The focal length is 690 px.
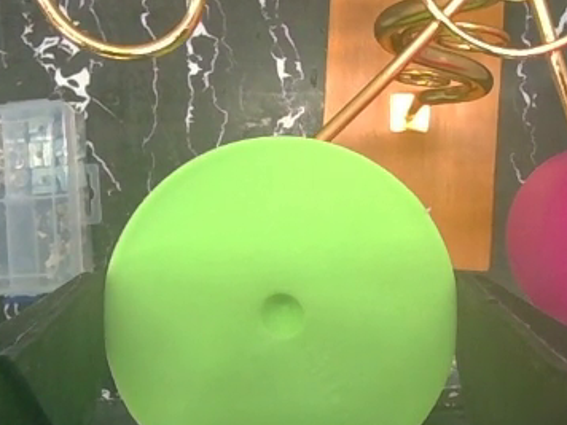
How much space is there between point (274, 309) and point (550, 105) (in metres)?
0.405

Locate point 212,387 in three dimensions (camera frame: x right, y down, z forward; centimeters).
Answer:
(-1.4, 3.5, 14.1)

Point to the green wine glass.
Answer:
(254, 239)

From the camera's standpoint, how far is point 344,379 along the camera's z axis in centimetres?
14.0

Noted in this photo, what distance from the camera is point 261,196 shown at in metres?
0.139

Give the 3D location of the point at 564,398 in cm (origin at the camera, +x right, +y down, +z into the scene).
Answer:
(3.6, 2.4, 8.8)

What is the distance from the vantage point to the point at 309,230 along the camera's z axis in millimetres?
139

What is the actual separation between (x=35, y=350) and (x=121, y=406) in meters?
0.452

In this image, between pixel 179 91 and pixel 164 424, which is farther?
pixel 179 91

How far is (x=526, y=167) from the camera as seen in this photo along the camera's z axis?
0.488 meters

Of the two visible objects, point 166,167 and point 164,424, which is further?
point 166,167

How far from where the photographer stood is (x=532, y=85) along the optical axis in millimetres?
486

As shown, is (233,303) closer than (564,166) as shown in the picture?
Yes

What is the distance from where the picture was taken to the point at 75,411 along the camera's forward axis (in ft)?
0.401

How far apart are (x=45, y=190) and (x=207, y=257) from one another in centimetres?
38.7

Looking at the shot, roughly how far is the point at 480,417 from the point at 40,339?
78 millimetres

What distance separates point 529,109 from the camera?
0.486m

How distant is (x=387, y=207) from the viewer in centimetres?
13.9
